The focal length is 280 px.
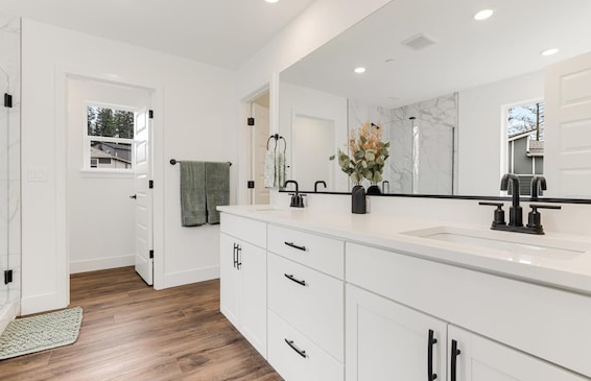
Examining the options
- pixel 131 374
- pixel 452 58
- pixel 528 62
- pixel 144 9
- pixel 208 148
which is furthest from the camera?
pixel 208 148

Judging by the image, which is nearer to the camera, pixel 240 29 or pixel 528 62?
pixel 528 62

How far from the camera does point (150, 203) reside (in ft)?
9.84

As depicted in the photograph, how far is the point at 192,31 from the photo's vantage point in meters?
2.56

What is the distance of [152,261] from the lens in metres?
2.98

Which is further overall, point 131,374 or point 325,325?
point 131,374

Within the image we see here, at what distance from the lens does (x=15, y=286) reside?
2.33 metres

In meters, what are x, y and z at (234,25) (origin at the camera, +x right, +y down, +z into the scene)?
(-0.54, -1.45, 2.46)

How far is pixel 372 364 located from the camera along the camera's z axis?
992 millimetres

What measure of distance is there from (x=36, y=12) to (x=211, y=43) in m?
1.36

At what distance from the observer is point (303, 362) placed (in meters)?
1.33

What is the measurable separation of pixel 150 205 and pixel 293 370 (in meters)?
2.33

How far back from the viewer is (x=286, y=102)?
8.01ft

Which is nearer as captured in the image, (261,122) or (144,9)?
(144,9)

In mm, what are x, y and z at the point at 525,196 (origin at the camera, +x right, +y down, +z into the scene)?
(896, 24, 1094)

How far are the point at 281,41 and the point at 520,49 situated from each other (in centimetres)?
192

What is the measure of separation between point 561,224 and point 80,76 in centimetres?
355

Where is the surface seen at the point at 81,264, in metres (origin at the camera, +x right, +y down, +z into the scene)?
(-2.62, 0.91, 3.48)

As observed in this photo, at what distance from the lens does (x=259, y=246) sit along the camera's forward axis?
1692mm

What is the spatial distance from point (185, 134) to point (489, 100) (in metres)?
2.81

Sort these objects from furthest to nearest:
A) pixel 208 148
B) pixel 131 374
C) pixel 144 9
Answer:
pixel 208 148, pixel 144 9, pixel 131 374

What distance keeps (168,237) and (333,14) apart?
102 inches

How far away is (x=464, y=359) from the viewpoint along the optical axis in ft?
2.43
